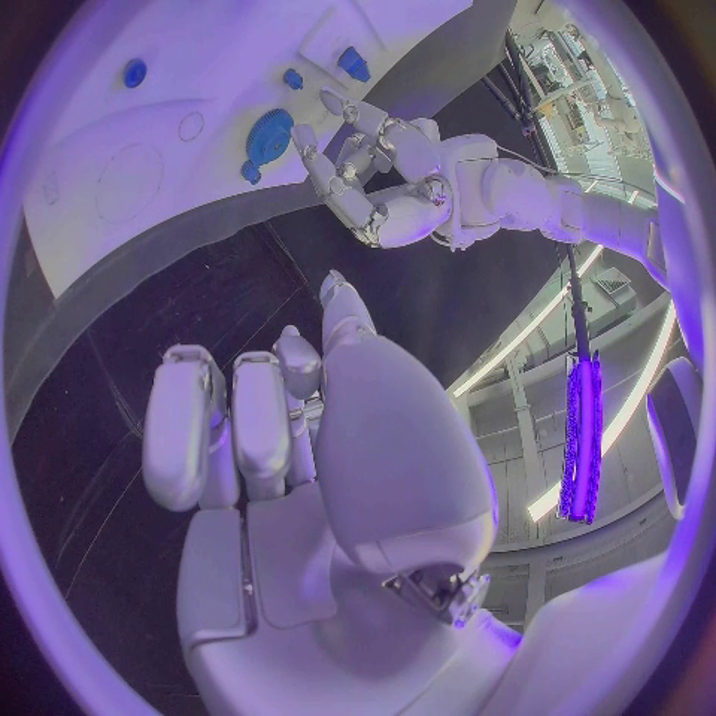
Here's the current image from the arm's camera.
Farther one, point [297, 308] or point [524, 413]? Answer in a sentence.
In terms of distance to the camera, between point [297, 308] and point [524, 413] the larger belongs to point [524, 413].
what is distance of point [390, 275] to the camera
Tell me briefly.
Point [390, 275] appears at a camera distance of 889 millimetres.
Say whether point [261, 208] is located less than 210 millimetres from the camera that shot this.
No
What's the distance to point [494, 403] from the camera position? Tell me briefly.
The range from the camera to point [494, 403] is 2367 millimetres.
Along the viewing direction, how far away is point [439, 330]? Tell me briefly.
Point [439, 330] is at a depth of 1006 millimetres.
